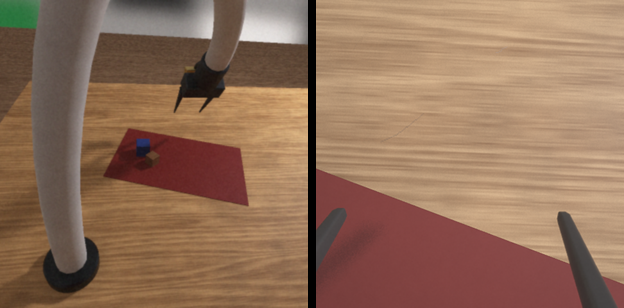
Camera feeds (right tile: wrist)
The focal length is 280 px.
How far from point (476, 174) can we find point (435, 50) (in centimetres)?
8.4

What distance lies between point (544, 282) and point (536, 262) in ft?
0.045

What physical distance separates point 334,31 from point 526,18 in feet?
0.408

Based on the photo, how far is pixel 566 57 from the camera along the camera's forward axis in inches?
7.05

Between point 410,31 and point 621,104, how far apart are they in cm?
14.5

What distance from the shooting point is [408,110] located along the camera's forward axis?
0.594 ft

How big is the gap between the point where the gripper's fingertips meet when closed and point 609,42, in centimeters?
15.7

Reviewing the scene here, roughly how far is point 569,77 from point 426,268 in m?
0.152

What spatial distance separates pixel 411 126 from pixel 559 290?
0.139 m

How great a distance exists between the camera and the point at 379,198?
0.178 metres

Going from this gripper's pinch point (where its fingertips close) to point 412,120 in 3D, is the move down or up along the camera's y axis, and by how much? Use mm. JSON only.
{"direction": "up", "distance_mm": 42}

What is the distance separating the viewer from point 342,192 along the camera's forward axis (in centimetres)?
17.9

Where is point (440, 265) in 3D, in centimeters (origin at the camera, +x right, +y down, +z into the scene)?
(-1.8, 7.0, 17.6)

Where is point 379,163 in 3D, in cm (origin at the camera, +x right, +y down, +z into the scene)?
(-5.8, 0.6, 18.1)

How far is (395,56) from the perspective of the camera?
0.182 meters

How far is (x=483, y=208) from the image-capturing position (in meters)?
0.178

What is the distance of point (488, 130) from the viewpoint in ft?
0.588

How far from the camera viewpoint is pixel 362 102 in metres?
0.182

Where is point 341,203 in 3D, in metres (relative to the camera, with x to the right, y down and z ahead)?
(-0.080, 0.031, 0.179)

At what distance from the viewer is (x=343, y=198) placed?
0.588 feet

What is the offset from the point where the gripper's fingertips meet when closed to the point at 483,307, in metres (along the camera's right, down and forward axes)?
(0.015, 0.075, 0.076)
